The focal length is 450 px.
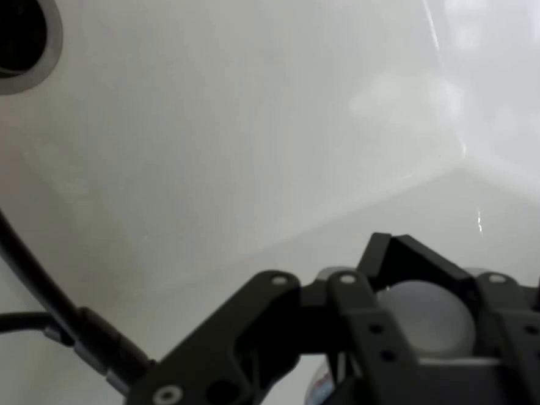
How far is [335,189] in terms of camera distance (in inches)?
17.63

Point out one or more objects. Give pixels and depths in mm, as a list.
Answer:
- pale cap [431, 322]: 107 mm

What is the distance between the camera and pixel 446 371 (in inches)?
3.50

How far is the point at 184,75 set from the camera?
1.345ft

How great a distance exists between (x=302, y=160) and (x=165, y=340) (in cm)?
20.4

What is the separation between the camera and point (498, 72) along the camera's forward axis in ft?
1.167

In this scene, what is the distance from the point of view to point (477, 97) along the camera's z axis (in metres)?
0.399

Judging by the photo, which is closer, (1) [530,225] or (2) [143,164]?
(1) [530,225]

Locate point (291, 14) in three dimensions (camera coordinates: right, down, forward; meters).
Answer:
(0.019, -0.167, 0.400)

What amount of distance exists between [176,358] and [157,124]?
351 mm

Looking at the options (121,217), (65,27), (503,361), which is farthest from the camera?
(121,217)

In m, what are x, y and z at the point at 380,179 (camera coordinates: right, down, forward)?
(0.112, -0.023, 0.448)

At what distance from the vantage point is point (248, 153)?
1.422 feet

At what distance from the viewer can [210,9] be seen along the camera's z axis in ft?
1.297

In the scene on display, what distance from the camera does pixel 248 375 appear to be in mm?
97

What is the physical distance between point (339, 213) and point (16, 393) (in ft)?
1.076

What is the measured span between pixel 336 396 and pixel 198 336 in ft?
0.115
